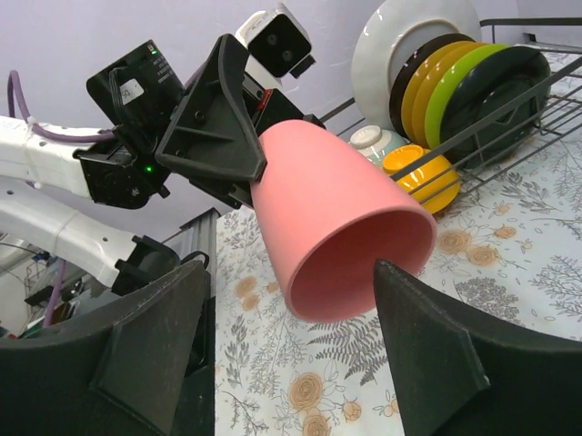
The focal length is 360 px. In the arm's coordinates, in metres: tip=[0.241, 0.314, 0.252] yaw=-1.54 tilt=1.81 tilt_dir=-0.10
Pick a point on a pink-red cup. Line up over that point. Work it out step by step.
Pink-red cup: at (334, 215)
Where the gripper would land: (288, 267)
Error right in the picture ≈ 0.027 m
Error up in the picture ≈ 0.006 m
Picture right, in the arm's axes = (cos(yaw), sin(yaw)) = (cos(-1.54), sin(-1.54)) = (0.031, -1.000)
Picture up, in the arm's axes = (-sin(yaw), cos(yaw)) = (1.000, 0.031)
Move = error right × picture right + error up × picture up = 0.027 × (0.031, -1.000) + 0.006 × (1.000, 0.031) = (0.007, -0.027) m
New position = tip + move = (0.241, 0.314) + (0.007, -0.027) = (0.248, 0.287) m
Length of the move = √(0.007² + (-0.027)²) = 0.028 m
Lined up already (within 0.02 m)? 0.028 ≥ 0.02, so no
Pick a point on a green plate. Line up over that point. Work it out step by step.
Green plate: at (443, 91)
Where the gripper would land: (288, 267)
Error right in the picture ≈ 0.156 m
Error up in the picture ≈ 0.326 m
Picture right, in the arm's axes = (cos(yaw), sin(yaw)) = (cos(-1.54), sin(-1.54)) = (0.031, -1.000)
Picture up, in the arm's axes = (-sin(yaw), cos(yaw)) = (1.000, 0.031)
Move = error right × picture right + error up × picture up = 0.156 × (0.031, -1.000) + 0.326 × (1.000, 0.031) = (0.331, -0.146) m
New position = tip + move = (0.241, 0.314) + (0.331, -0.146) = (0.572, 0.168) m
Length of the move = √(0.331² + (-0.146)²) = 0.362 m
Lined up already (within 0.02 m)? 0.362 ≥ 0.02, so no
